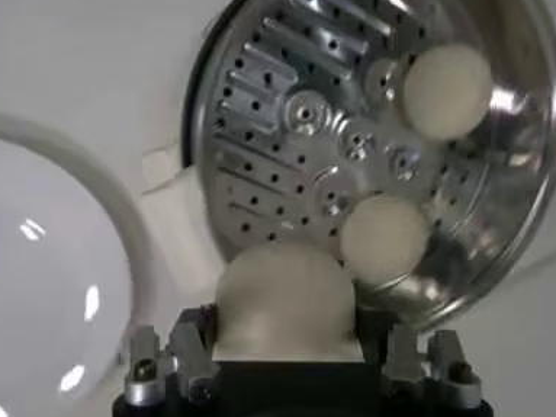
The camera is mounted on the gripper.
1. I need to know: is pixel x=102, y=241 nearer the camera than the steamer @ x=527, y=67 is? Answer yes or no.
no
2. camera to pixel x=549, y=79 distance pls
approximately 0.388m
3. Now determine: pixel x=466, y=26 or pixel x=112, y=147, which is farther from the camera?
pixel x=112, y=147
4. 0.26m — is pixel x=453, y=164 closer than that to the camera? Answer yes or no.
no
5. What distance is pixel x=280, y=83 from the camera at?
approximately 0.375m
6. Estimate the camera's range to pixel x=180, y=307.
approximately 0.540m
